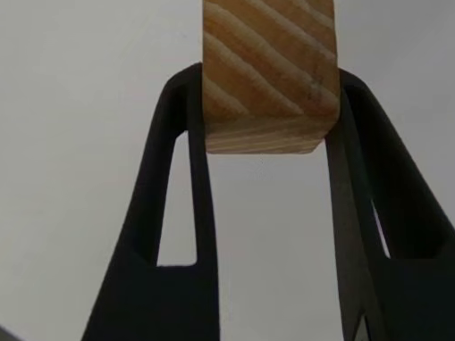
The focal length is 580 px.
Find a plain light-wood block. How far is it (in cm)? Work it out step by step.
Location: (269, 38)
Edges: (203, 49), (336, 49)
Apparent size = 336 - 203 = 133 px
Real size ≈ 2.6 cm
Depth = focal length · real size / apparent size = 580 · 2.6 / 133 = 11.3 cm
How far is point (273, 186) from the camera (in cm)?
34.9
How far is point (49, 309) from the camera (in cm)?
46.9
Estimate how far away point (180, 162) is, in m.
0.360
